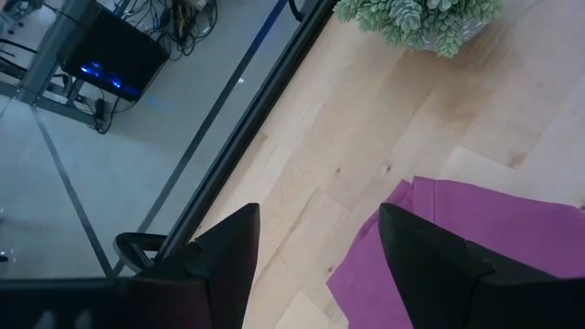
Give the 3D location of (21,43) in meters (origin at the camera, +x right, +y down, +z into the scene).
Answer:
(-2.050, -0.927, 2.198)

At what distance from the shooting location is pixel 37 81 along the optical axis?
218.9 cm

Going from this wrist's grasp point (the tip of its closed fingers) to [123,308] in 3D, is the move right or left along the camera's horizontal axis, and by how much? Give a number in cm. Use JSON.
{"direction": "left", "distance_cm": 3.1}

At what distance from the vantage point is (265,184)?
13.92 inches

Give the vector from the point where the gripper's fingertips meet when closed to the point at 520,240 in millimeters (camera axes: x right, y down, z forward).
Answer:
(137, 29, 81)

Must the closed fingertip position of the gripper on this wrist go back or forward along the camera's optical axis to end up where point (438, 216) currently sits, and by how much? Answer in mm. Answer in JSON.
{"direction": "forward", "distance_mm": 108}

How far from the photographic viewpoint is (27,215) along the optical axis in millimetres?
2783

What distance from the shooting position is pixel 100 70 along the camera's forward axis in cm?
206.1

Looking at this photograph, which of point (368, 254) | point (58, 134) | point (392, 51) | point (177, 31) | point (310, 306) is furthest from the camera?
point (58, 134)

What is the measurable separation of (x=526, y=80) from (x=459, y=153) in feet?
0.262

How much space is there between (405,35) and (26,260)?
3503mm

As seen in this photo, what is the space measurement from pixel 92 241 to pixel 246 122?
7.586ft

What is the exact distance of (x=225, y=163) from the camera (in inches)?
14.73

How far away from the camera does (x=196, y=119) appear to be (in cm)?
180.2

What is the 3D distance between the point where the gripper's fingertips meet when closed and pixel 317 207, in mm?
203

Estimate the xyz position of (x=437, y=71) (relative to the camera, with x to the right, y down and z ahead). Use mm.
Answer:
(138, -92, 285)

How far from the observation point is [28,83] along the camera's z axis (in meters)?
2.171

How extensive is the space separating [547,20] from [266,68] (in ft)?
4.756

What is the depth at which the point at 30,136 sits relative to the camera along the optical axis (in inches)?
123.03

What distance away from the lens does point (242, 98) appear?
1.631 metres

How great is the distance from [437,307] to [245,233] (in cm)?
5.2

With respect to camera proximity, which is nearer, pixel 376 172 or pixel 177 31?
pixel 376 172

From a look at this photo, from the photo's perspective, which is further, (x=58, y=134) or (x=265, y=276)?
(x=58, y=134)

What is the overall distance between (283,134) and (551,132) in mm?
251

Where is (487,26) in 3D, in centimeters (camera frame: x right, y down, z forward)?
(17.9, -13.1, 27.2)

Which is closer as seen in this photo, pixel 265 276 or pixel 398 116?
pixel 398 116

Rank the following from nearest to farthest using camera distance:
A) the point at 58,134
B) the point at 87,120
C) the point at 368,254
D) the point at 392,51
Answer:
the point at 368,254 < the point at 392,51 < the point at 87,120 < the point at 58,134
